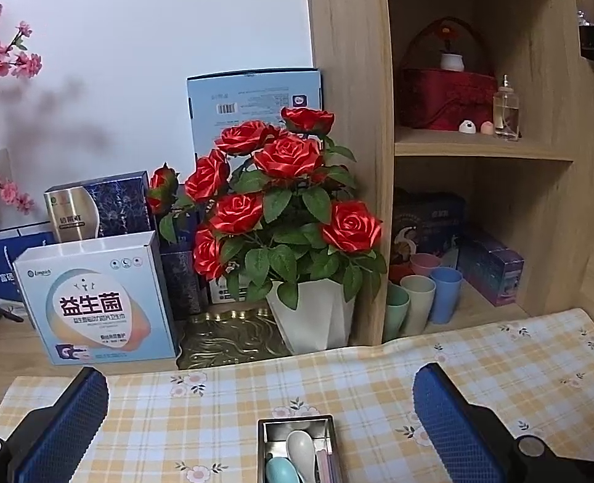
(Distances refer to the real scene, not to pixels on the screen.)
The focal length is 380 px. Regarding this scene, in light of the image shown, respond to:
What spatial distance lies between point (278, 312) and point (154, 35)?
0.638 meters

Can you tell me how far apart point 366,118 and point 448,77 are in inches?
11.50

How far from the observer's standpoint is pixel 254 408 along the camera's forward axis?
522 mm

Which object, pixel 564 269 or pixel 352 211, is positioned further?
pixel 564 269

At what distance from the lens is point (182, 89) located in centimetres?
76.0

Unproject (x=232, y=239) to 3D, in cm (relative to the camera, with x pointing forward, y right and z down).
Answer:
(50.4, -8.6, -0.3)

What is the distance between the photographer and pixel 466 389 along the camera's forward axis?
53.2 cm

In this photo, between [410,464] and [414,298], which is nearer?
[410,464]

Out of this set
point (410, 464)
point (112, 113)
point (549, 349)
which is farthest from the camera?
point (112, 113)

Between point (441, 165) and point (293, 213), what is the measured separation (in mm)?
552

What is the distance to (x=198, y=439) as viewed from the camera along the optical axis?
0.461 m

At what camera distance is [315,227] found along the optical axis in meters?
0.496

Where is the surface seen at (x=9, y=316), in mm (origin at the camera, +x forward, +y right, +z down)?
(766, -742, 188)

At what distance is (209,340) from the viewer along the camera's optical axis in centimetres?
72.4

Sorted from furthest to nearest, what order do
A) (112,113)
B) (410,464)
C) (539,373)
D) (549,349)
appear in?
(112,113), (549,349), (539,373), (410,464)

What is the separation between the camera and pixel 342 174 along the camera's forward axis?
47.0 cm

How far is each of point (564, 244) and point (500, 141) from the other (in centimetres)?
26.8

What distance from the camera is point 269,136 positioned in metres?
0.494

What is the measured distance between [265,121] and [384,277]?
0.394 metres

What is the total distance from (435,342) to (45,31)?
3.490ft

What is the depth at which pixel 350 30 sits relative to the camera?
1.767 feet

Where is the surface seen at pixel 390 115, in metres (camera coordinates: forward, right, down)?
(0.486, 0.129, -0.171)

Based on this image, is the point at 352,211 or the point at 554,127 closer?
the point at 352,211
